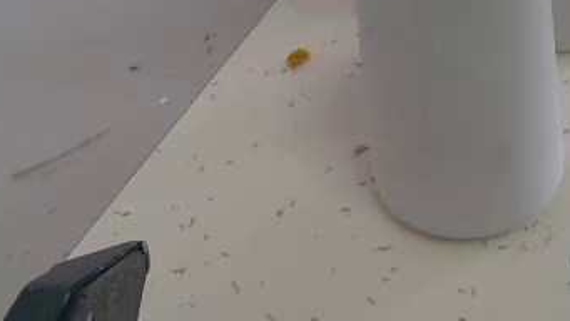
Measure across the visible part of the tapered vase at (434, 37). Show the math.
Physical span ≈ 6.5 cm
Endpoints: (360, 45), (552, 26)
Apparent span = √((552 − 360)² + (45 − 26)²) = 193 px
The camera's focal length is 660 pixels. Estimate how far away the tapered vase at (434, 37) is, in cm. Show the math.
Distance = focal length × physical span / apparent span = 660 × 6.5 / 193 = 22.2 cm
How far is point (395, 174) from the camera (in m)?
0.26
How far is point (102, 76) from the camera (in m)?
0.42
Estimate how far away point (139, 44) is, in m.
0.43
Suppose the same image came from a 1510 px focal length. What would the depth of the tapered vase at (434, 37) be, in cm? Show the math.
Distance = focal length × physical span / apparent span = 1510 × 6.5 / 193 = 50.9 cm
